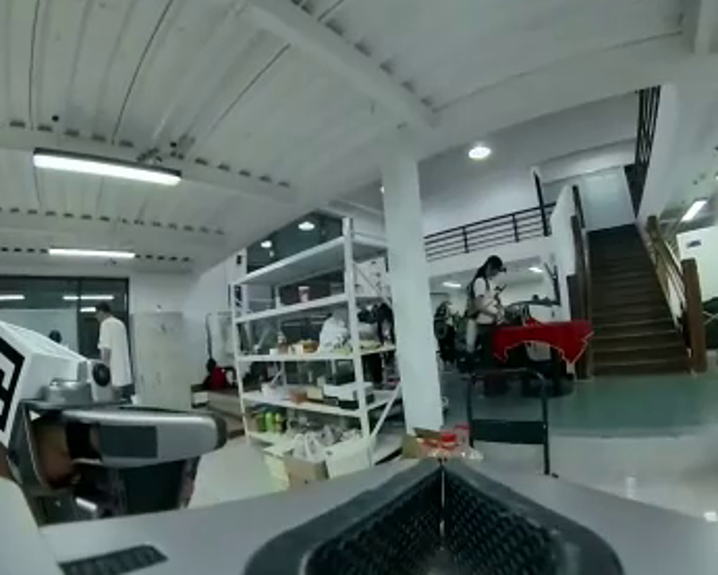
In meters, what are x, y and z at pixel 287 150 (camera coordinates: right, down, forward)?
(-0.716, -1.295, 2.971)

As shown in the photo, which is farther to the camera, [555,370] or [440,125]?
[555,370]

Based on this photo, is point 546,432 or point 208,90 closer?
point 546,432

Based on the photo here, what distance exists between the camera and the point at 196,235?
4.828 metres

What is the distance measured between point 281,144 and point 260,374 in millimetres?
4955

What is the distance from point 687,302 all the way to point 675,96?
2.167 metres

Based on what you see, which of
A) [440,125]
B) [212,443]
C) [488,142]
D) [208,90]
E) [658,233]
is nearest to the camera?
[212,443]

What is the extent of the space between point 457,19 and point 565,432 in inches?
110.05

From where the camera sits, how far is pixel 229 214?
4.401 m

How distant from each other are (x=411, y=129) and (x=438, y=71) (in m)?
0.638

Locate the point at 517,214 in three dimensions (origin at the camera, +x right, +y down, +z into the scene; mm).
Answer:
(4128, -2022, 7522)

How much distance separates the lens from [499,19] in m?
1.440

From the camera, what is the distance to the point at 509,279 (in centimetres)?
816.1

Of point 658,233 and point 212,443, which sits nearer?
point 212,443

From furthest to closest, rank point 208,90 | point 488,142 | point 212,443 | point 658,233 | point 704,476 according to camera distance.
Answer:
1. point 488,142
2. point 658,233
3. point 208,90
4. point 704,476
5. point 212,443

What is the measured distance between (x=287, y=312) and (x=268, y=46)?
2034 mm

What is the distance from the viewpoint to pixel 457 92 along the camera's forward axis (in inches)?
84.56

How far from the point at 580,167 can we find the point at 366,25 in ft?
27.549

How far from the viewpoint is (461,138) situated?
2.360 m

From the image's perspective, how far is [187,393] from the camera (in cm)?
568.7

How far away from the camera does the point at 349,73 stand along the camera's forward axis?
1801 mm

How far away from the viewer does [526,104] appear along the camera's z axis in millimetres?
1886

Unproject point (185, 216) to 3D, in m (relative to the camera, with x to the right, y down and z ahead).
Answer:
(-2.419, -0.973, 4.297)
